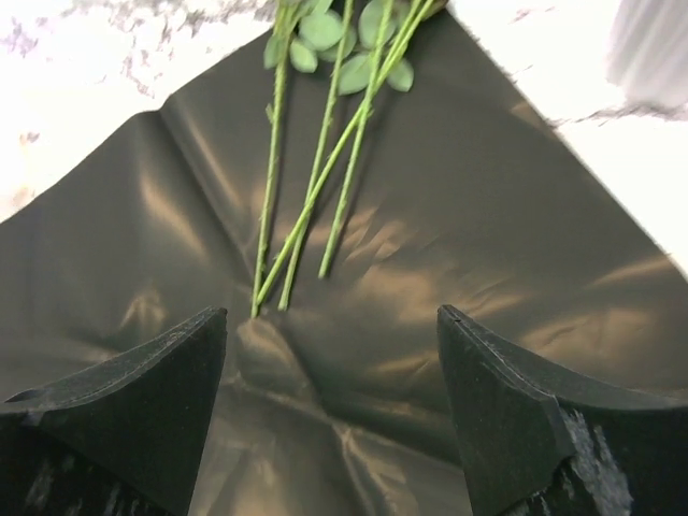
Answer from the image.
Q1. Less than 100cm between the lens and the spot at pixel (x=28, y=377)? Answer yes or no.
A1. Yes.

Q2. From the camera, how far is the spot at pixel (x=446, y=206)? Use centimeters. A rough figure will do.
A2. About 33cm.

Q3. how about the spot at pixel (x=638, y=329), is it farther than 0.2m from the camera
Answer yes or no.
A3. Yes.

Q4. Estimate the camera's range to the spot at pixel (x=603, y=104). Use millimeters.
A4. About 303mm.

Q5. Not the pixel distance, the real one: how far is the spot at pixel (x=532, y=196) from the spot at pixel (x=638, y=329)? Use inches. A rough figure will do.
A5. About 5in.

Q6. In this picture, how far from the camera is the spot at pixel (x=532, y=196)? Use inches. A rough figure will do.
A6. About 12in.

